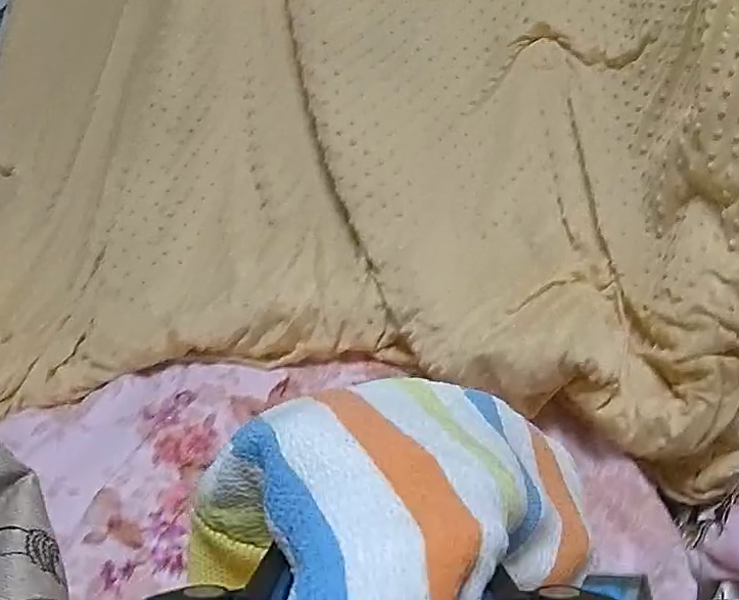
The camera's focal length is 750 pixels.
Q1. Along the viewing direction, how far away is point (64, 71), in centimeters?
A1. About 110.3 centimeters.

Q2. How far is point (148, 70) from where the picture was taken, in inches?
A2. That's 38.8 inches.

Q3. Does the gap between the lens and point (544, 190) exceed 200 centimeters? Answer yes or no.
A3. No

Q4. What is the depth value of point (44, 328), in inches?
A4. Depth: 34.5 inches.

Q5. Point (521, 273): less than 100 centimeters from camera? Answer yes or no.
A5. Yes

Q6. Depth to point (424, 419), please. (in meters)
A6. Roughly 0.133 meters.

